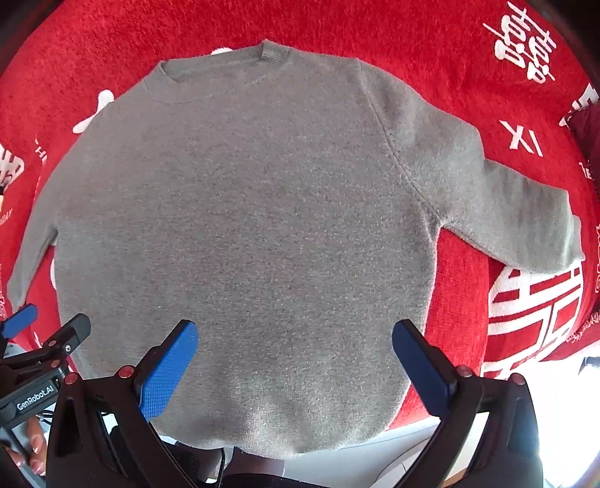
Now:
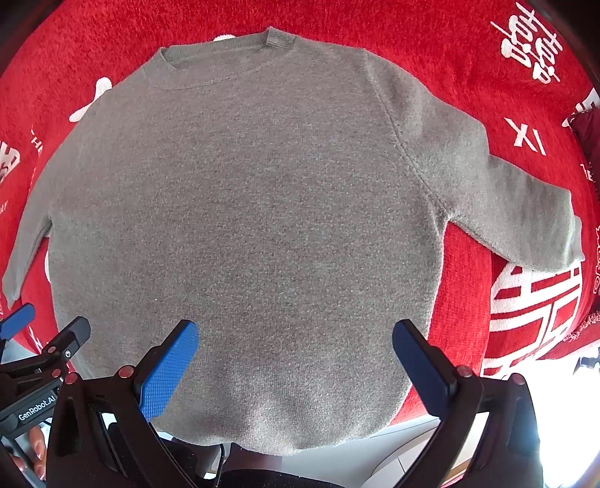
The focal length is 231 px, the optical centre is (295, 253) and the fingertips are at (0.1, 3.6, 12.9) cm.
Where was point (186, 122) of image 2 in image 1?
[186, 135]
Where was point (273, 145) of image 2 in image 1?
[269, 158]
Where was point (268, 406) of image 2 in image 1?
[267, 410]
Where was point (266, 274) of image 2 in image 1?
[263, 282]
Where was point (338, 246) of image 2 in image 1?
[332, 255]
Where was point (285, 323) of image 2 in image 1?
[282, 329]
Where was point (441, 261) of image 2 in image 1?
[435, 267]
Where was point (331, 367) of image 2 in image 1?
[327, 372]
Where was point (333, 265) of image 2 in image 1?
[328, 273]
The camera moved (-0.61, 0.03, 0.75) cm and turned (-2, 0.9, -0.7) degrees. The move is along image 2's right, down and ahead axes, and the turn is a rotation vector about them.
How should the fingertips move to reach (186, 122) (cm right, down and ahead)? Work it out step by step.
Match in image 1: (186, 135)
Lens distortion: too large to triangulate
Estimated depth ≈ 17.4 cm
Right of the camera ≈ -10.3 cm
Down from the camera ≈ -12.4 cm
Offset = (right, down, depth) − fingertips = (-10.3, -12.4, 17.4) − (0.1, 3.6, 12.9) = (-10.4, -16.0, 4.5) cm
Would the fingertips close on that exact spot? no
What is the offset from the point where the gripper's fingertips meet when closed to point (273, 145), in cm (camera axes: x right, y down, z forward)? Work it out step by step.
Match in image 1: (269, 158)
Lens distortion: small
Without the rotation = (269, 158) rotated by (2, -0.9, 0.7) degrees = (266, 148)
Parallax in x = 266 − 273 = -7 px, too small to triangulate
Estimated depth ≈ 17.4 cm
Right of the camera ≈ -1.8 cm
Down from the camera ≈ -8.9 cm
Offset = (right, down, depth) − fingertips = (-1.8, -8.9, 17.4) − (0.1, 3.6, 12.9) = (-1.9, -12.5, 4.5) cm
Would the fingertips close on that exact spot? no
